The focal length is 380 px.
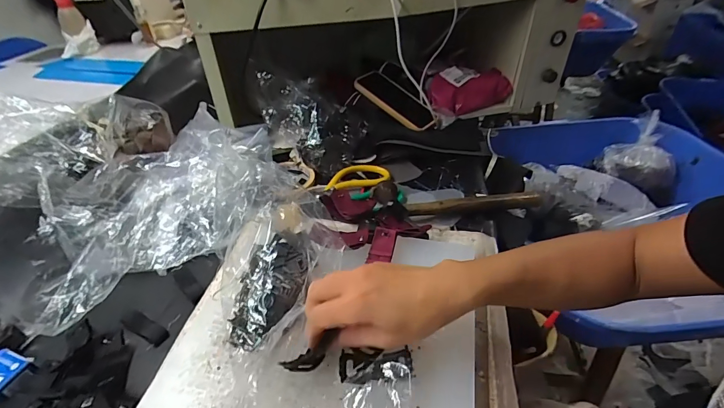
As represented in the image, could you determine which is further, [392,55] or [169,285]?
[392,55]

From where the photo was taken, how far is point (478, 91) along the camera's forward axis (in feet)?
2.458

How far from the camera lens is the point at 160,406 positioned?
300 mm

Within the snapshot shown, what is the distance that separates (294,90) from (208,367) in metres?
0.451

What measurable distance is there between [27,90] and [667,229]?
110.2 cm

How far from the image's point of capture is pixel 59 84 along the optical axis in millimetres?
797

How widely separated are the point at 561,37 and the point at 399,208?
1.673 feet

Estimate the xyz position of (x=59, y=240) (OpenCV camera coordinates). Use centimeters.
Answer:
(-36.5, 4.4, 45.6)

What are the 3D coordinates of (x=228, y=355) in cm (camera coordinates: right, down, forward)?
(-11.6, 13.2, 32.9)

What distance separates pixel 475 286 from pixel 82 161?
1.729 feet

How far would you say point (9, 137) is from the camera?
1.637 ft

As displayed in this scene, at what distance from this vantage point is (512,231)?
562 millimetres

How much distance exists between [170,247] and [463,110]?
57.2 cm

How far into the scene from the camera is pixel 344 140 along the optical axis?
2.059ft

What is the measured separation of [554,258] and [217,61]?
52.1cm

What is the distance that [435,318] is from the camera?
0.940 feet

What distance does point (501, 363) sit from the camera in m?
0.346

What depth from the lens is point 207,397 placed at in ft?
0.994

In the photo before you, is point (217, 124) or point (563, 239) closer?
point (563, 239)

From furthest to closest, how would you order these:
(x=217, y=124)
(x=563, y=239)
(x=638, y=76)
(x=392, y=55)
(x=638, y=76)
(x=392, y=55)
(x=217, y=124)
(x=563, y=239)

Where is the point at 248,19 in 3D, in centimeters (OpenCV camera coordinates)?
(-16.0, -26.1, 53.7)

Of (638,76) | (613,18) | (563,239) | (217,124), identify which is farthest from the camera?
(638,76)
